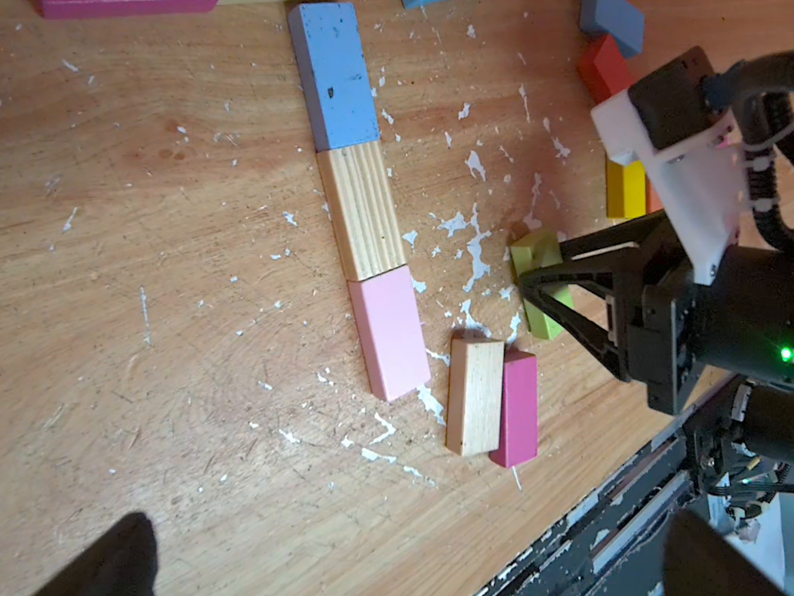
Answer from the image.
the pale pink block at pixel (389, 334) z distance from camera: 0.253 metres
L/R of the blue block at pixel (333, 74) w.r.t. gripper: left
remaining TCP advance to the blue block at pixel (333, 74): 0.180 metres
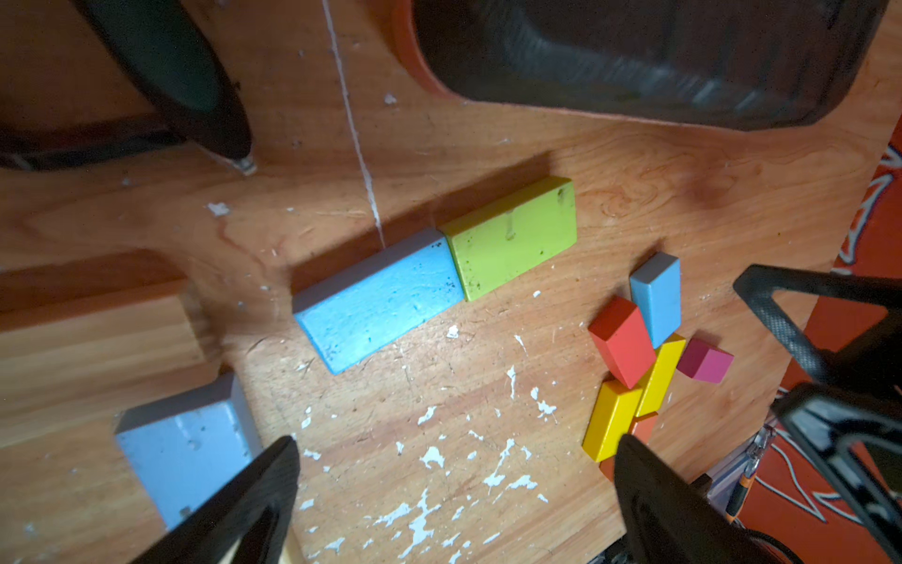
the green block at pixel (512, 234) z distance from camera: 0.132 metres
L/R of the green block at pixel (512, 234) w.r.t. gripper: right
remaining TCP advance to the blue block at pixel (378, 300): 0.035 metres
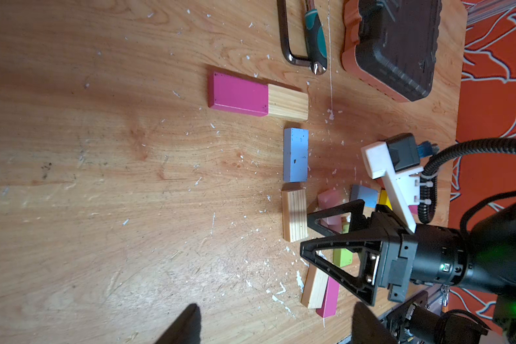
the blue block at pixel (295, 155) z distance from camera: 0.262 metres
L/R of the blue block at pixel (295, 155) w.r.t. gripper: right
